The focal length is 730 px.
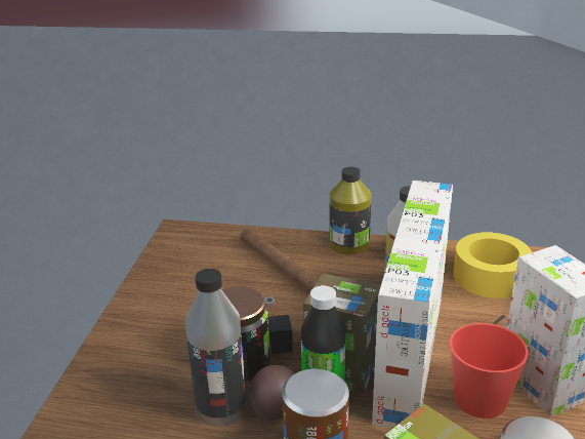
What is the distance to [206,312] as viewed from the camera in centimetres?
83.0

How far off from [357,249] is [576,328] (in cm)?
44.9

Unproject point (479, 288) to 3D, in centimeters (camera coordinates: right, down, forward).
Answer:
(28.6, 10.6, 112.5)

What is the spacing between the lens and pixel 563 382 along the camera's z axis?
0.888 meters

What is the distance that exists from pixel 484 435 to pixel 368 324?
190mm

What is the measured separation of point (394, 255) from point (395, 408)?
0.605 ft

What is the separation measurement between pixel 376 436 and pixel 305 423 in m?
0.145

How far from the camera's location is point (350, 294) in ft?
3.038

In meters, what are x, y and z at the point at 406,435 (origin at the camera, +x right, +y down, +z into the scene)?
(0.119, 0.226, 0.769)

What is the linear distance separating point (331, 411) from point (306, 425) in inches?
1.21

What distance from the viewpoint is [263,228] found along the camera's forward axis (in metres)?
1.319

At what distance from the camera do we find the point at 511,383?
34.54 inches

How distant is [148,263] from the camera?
4.029ft

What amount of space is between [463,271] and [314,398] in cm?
43.5

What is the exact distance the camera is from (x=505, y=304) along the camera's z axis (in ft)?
3.646

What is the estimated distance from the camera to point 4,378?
2245 mm

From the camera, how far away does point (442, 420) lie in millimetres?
787

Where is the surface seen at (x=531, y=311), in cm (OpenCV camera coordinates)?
(28.9, 11.1, 89.5)
